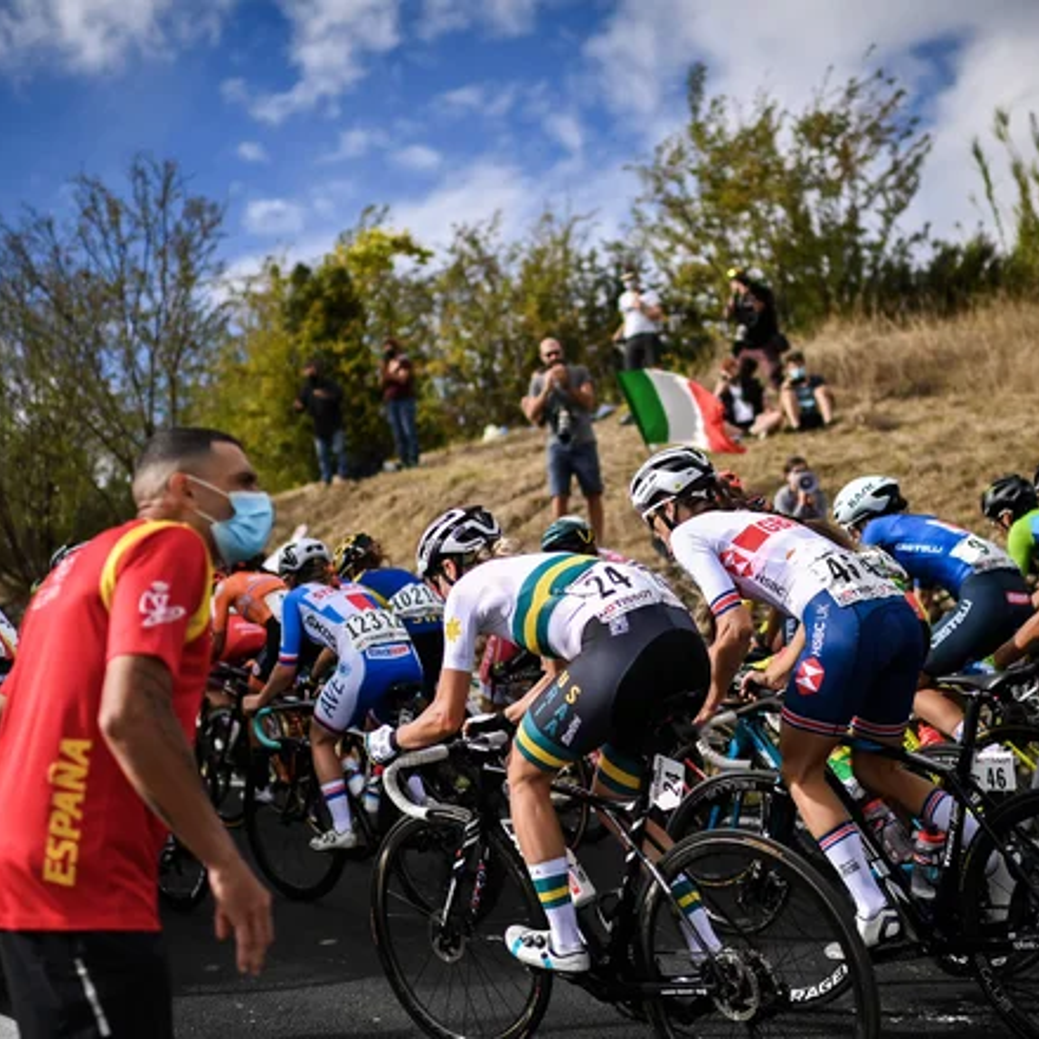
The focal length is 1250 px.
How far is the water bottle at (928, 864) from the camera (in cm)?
455.9
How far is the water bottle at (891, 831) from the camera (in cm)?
472.7
